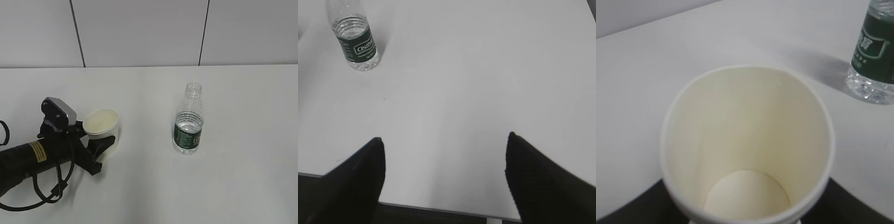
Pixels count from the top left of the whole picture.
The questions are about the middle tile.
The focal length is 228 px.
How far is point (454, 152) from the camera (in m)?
0.340
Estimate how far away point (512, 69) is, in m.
0.437
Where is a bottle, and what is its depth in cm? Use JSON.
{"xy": [354, 39], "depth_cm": 36.7}
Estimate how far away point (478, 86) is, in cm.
41.1
